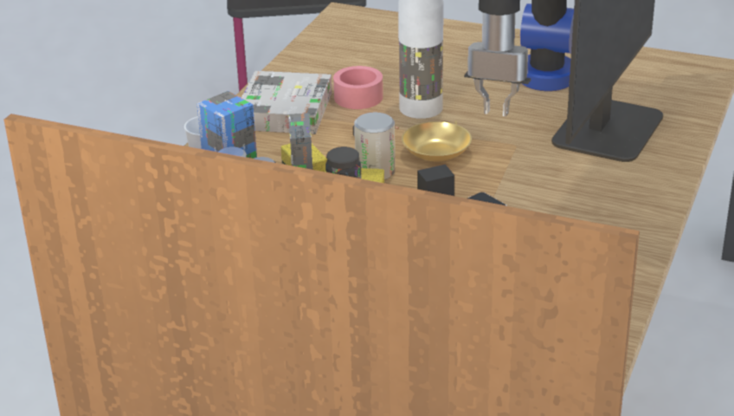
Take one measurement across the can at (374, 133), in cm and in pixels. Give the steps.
Actual size ≈ 10.2 cm
Edge pixels: (374, 112), (375, 168)
Size in pixels = √((375 - 374)² + (168 - 112)²) = 56 px
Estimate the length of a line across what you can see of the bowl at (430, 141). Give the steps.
Actual size ≈ 13.2 cm
Edge pixels: (402, 141), (471, 141)
Size in pixels = 471 - 402 = 69 px
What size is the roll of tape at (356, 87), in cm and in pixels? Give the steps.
Actual size ≈ 9.7 cm
Edge pixels: (334, 88), (382, 86)
Size in pixels = √((382 - 334)² + (88 - 86)²) = 48 px
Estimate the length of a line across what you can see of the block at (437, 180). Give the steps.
Actual size ≈ 6.6 cm
Edge pixels: (417, 180), (454, 180)
Size in pixels = 454 - 417 = 37 px
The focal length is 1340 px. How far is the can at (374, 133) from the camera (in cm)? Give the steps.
Distance from the camera = focal length · actual size / size in pixels = 1340 · 10.2 / 56 = 244.1 cm
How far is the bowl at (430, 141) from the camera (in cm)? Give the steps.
Distance from the camera = focal length · actual size / size in pixels = 1340 · 13.2 / 69 = 256.3 cm
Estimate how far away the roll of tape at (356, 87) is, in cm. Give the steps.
Distance from the camera = focal length · actual size / size in pixels = 1340 · 9.7 / 48 = 270.8 cm
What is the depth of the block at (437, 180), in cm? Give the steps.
Distance from the camera = focal length · actual size / size in pixels = 1340 · 6.6 / 37 = 239.0 cm
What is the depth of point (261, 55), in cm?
493.6
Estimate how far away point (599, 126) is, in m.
2.60
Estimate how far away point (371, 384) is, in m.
2.05
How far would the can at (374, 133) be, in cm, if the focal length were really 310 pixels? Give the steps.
Distance from the camera = focal length · actual size / size in pixels = 310 · 10.2 / 56 = 56.5 cm
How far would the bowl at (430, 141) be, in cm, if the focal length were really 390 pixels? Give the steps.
Distance from the camera = focal length · actual size / size in pixels = 390 · 13.2 / 69 = 74.6 cm
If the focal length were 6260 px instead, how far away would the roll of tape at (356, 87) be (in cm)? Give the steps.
Distance from the camera = focal length · actual size / size in pixels = 6260 · 9.7 / 48 = 1265.0 cm
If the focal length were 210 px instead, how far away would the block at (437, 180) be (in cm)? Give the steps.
Distance from the camera = focal length · actual size / size in pixels = 210 · 6.6 / 37 = 37.5 cm
